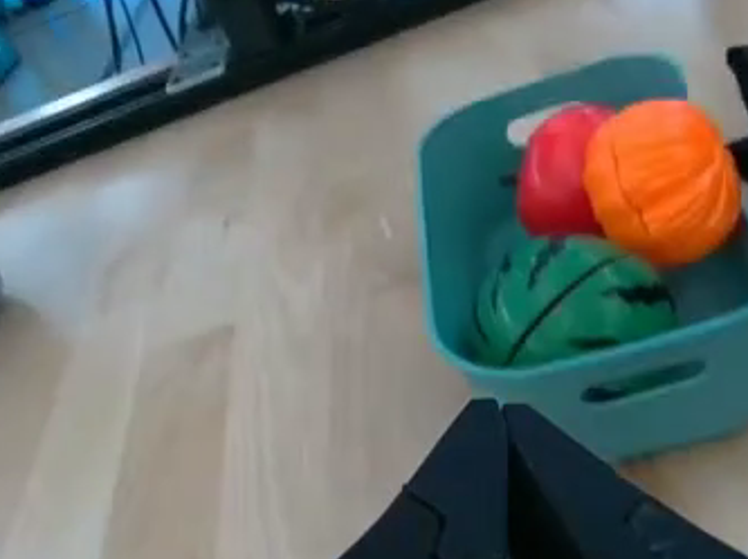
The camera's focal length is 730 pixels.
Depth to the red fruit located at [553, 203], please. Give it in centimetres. It's roughly 25.6 cm from the lens.
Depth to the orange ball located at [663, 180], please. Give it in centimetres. It's roughly 21.1 cm from the lens.
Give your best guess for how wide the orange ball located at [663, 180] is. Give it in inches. 1.7 in wide.
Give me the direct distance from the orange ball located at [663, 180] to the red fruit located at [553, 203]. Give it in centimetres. My estimate is 5.1 cm.
